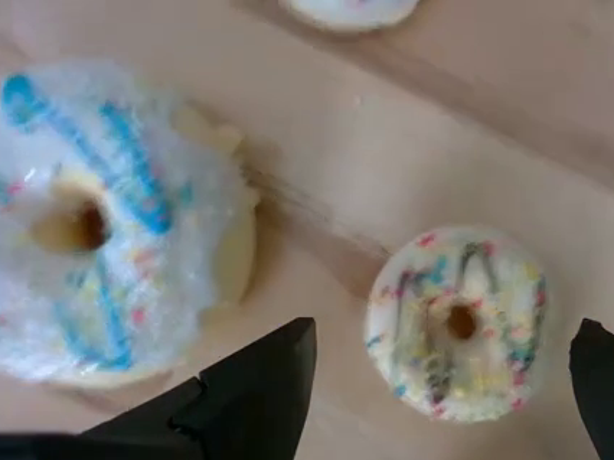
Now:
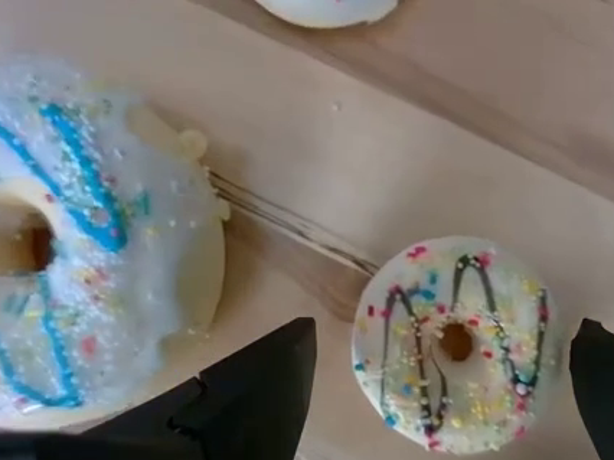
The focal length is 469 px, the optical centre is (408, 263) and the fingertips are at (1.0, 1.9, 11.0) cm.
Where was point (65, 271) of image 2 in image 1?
[118, 251]
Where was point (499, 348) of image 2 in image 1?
[499, 328]
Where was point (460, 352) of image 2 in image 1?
[464, 331]
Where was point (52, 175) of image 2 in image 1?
[106, 167]
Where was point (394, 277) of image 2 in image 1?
[406, 262]
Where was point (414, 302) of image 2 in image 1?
[423, 284]
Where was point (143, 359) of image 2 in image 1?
[184, 329]
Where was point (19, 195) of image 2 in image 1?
[78, 184]
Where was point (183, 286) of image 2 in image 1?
[219, 266]
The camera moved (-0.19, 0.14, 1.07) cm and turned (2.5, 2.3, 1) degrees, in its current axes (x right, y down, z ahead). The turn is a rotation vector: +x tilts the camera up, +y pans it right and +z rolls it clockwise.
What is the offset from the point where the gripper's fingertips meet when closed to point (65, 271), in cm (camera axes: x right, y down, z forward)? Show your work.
In image 1: (118, 251)
Lens distortion: small
With the camera's turn undone = (118, 251) rotated by (-2.5, -2.3, -1) degrees = (91, 277)
Parallax in x = 91 - 65 = 26 px
Pixels from centre = 91 - 408 = -317 px
Depth = (focal length * move right - pixels from centre * move ahead) / parallax = (469 * (-0.19) - (-317) * 1.07) / 26 = (-89.11 - (-339.19)) / 26 = 250.08 / 26 = 9.6 cm
Right of the camera = (x - centre x) * depth / focal length = (65 - 408) * 9.6 / 469 = -7.0 cm
Down from the camera = (y - centre y) * depth / focal length = (271 - 263) * 9.6 / 469 = 0.2 cm
Offset = (right, down, depth) - fingertips = (-7.0, 0.2, 9.6) - (1.0, 1.9, 11.0) = (-8.0, -1.7, -1.4) cm
Would the fingertips close on that exact spot? no
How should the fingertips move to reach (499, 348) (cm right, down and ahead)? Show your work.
In image 1: (499, 328)
Lens distortion: small
With the camera's turn undone = (499, 328) rotated by (-2.5, -2.3, -1) degrees = (481, 347)
Parallax in x = 481 - 499 = -18 px
Pixels from centre = 481 - 408 = 73 px
Depth = (focal length * move right - pixels from centre * move ahead) / parallax = (469 * (-0.19) - 73 * 1.07) / (-18) = (-89.11 - 78.11) / (-18) = -167.22 / (-18) = 9.3 cm
Right of the camera = (x - centre x) * depth / focal length = (499 - 408) * 9.3 / 469 = 1.8 cm
Down from the camera = (y - centre y) * depth / focal length = (348 - 263) * 9.3 / 469 = 1.7 cm
Offset = (right, down, depth) - fingertips = (1.8, 1.7, 9.3) - (1.0, 1.9, 11.0) = (0.8, -0.2, -1.7) cm
Would the fingertips close on that exact spot? yes
